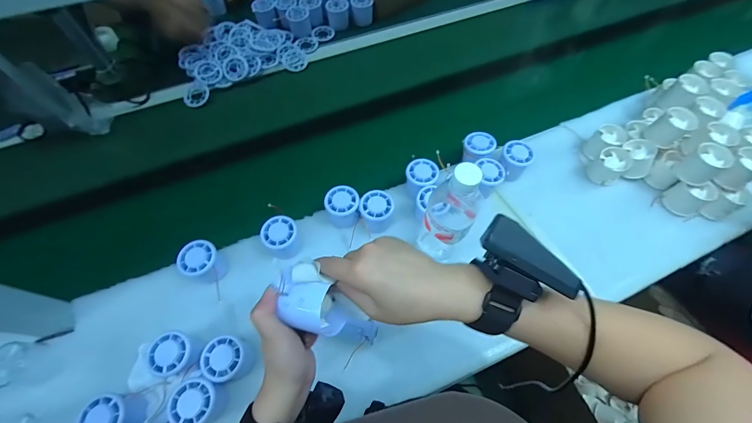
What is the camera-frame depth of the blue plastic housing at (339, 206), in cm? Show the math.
Opposite edges: (341, 185), (341, 228)
True span across the view ~ 7.4 cm
Span in pixels = 228 - 185 = 43 px
Focal length ~ 330 px
Depth = focal length * true span / span in pixels = 330 * 7.4 / 43 = 56.8 cm
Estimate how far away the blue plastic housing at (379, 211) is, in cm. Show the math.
Opposite edges: (376, 189), (376, 233)
True span across the view ~ 7.4 cm
Span in pixels = 233 - 189 = 44 px
Depth = focal length * true span / span in pixels = 330 * 7.4 / 44 = 55.5 cm
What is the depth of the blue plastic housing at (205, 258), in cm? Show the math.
Opposite edges: (175, 263), (227, 263)
True span across the view ~ 8.1 cm
Span in pixels = 227 - 175 = 52 px
Depth = focal length * true span / span in pixels = 330 * 8.1 / 52 = 51.4 cm
